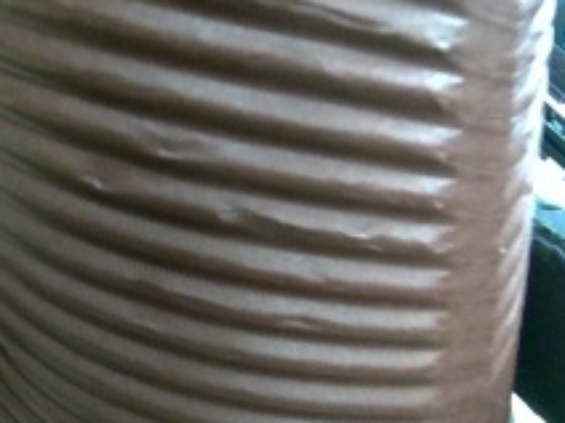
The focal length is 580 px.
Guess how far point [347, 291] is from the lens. 2.1 inches
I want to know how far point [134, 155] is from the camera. 1.8 inches
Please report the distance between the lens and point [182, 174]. 1.9 inches
